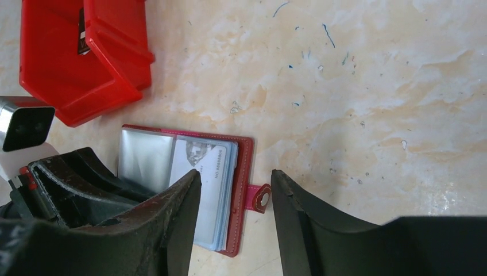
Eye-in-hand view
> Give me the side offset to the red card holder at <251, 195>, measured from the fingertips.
right: 1.0 centimeters
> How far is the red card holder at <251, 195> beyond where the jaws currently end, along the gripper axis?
around 2.0 centimeters
